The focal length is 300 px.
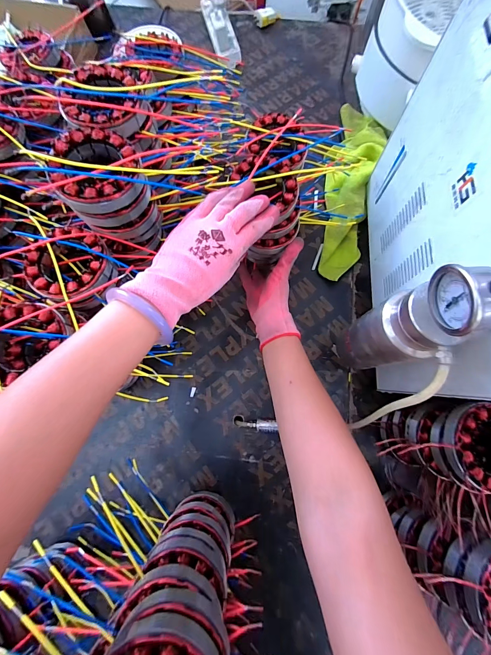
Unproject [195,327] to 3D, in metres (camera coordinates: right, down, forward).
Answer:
(-0.089, -0.005, 0.541)

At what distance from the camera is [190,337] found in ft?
1.761

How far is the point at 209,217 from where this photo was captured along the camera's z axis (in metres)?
0.295

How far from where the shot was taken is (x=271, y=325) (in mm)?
392

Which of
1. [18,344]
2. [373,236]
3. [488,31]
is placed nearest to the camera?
[488,31]

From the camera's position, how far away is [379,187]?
45.9 cm

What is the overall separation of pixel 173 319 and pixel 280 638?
1.586ft

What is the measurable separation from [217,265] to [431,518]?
384 mm

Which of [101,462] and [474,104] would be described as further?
[101,462]

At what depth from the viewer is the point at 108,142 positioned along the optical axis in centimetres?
29.0

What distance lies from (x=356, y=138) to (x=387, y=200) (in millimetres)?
195

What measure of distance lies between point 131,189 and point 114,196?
19mm

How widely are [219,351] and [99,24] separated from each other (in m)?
0.784

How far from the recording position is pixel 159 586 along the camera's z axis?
0.915 ft

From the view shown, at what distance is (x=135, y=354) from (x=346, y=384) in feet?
1.224

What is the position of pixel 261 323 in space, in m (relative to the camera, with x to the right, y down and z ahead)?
(0.022, -0.009, 0.406)

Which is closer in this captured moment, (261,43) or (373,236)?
(373,236)

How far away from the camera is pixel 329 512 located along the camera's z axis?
265 mm

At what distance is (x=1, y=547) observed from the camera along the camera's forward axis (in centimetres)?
18.9

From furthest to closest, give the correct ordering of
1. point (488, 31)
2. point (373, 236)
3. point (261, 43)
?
point (261, 43) > point (373, 236) > point (488, 31)

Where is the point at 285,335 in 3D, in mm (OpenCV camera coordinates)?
(51, 7, 378)

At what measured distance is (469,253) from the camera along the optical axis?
248 millimetres

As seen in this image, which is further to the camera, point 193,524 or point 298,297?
point 298,297
